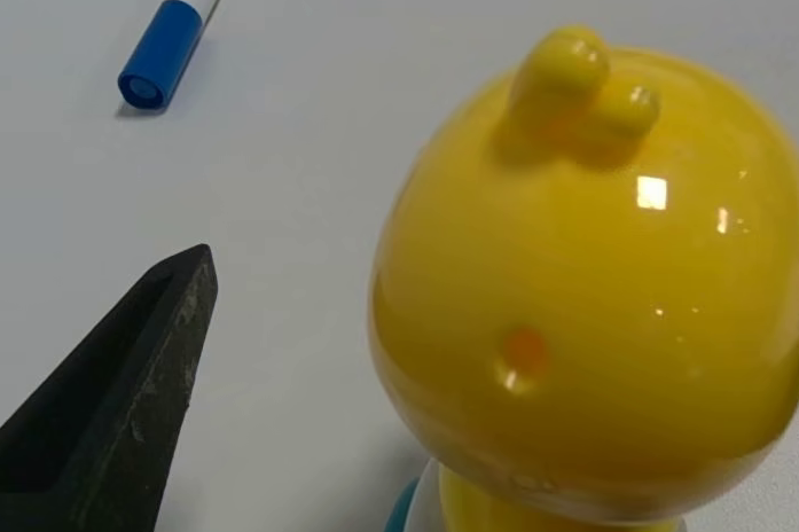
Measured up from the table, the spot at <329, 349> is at 0 mm.
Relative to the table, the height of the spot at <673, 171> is 110 mm.
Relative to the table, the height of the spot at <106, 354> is 86 mm.
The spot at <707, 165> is 109 mm above the table.
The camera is 164 mm above the table.
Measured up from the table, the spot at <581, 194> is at 110 mm.
